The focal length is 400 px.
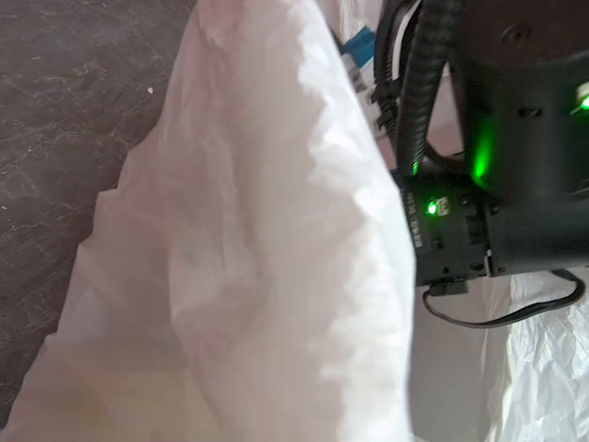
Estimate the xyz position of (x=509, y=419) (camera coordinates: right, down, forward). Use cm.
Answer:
(8.9, 7.7, 15.4)

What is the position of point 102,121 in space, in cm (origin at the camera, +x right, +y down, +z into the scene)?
(-16.9, -8.1, 36.7)

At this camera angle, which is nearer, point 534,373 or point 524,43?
point 524,43

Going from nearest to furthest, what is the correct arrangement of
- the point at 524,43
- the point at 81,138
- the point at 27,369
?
the point at 524,43 < the point at 27,369 < the point at 81,138

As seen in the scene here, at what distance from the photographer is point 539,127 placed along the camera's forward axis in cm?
9.2

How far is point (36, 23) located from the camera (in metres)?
0.413

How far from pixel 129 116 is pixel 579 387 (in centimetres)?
38.3

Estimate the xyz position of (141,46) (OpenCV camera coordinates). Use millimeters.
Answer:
(-160, -171, 442)

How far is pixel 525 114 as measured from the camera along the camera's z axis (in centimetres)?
9.1

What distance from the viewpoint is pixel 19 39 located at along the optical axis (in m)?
0.394

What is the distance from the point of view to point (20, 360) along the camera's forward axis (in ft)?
0.795

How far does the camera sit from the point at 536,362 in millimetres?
160

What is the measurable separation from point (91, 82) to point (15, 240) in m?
0.171

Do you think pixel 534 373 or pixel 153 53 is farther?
pixel 153 53

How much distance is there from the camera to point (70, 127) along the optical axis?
35.3cm

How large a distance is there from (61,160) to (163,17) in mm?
234

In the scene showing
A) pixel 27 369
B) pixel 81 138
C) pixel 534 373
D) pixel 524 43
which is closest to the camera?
pixel 524 43

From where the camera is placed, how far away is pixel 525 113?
0.299 ft

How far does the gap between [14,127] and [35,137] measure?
1.8 centimetres

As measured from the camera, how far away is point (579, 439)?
0.507 ft

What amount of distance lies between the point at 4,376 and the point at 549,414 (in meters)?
0.288

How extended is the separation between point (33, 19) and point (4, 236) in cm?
24.1
